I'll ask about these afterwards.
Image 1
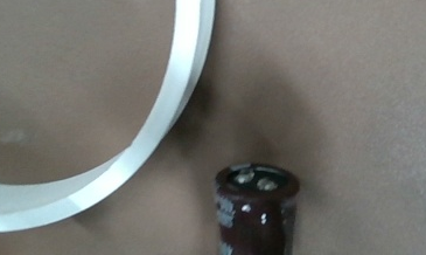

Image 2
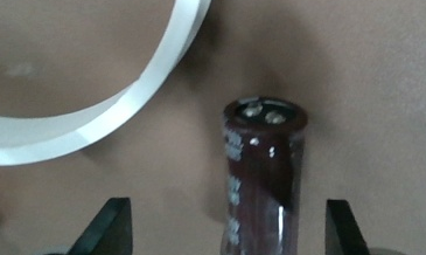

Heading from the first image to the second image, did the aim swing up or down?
down
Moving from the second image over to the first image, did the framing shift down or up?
up
